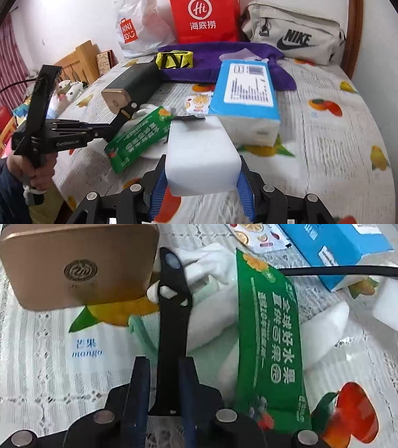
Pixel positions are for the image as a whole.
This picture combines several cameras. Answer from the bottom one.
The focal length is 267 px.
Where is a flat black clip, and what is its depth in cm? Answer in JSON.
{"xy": [170, 308], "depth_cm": 13.2}
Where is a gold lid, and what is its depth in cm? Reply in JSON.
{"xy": [78, 253], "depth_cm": 12.5}
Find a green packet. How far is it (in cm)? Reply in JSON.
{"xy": [271, 339], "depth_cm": 14.0}
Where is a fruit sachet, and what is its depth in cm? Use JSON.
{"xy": [254, 228], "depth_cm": 23.4}
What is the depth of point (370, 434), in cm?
13.4
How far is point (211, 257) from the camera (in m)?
0.171
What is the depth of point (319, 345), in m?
0.161
